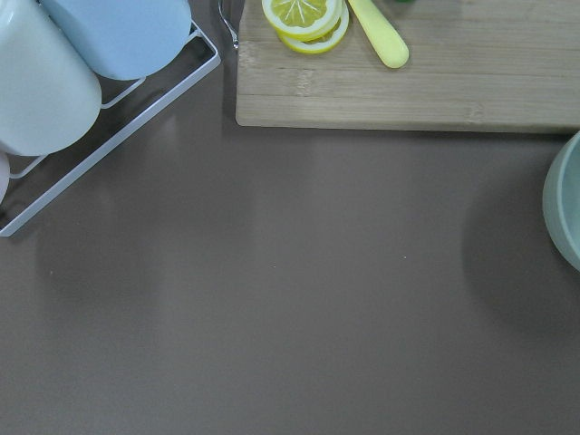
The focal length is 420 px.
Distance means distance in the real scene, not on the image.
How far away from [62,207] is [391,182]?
0.872 feet

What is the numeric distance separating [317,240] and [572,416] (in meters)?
0.238

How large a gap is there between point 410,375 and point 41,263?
0.305 metres

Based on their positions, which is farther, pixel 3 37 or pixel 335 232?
pixel 335 232

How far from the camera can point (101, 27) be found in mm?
223

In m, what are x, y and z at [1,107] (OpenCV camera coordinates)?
(-0.148, -0.058, 0.214)

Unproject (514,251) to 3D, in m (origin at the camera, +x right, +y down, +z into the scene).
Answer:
(0.177, 0.025, 0.334)

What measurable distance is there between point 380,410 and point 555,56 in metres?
0.313

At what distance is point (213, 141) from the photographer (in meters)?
0.343

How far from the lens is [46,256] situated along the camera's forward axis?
0.336 meters

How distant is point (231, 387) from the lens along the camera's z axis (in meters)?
0.326

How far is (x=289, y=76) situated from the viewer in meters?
0.336

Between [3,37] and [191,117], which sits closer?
[3,37]

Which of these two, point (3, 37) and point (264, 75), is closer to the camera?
point (3, 37)

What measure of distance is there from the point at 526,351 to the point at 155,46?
342 millimetres

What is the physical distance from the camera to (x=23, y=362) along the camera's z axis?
32.9 centimetres

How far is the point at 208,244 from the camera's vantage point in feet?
1.103

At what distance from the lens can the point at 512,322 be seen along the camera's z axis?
1.080 feet

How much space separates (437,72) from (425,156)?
0.067m

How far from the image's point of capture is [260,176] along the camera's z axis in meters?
0.340

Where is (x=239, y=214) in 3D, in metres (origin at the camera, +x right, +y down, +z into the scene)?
(-0.041, -0.005, 0.338)
